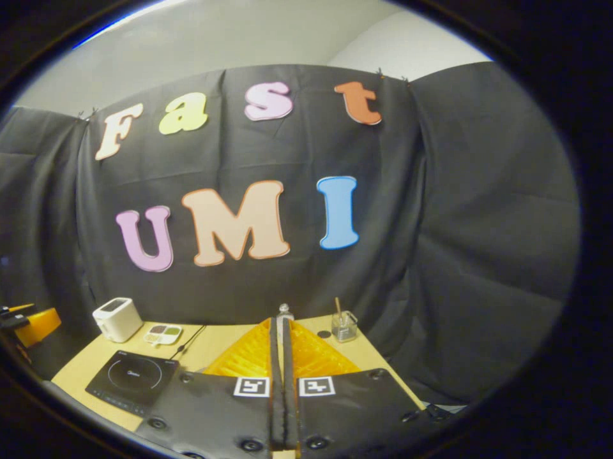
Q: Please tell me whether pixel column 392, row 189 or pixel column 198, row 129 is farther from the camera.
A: Pixel column 392, row 189, it's more distant.
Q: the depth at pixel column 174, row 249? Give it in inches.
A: It's roughly 26.7 in from the lens.
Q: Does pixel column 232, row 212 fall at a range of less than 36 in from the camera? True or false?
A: True.
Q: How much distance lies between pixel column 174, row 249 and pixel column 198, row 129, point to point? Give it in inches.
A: Somewhere around 22.4 in.
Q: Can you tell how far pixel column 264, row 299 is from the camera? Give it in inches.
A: Pixel column 264, row 299 sits about 30.9 in away.
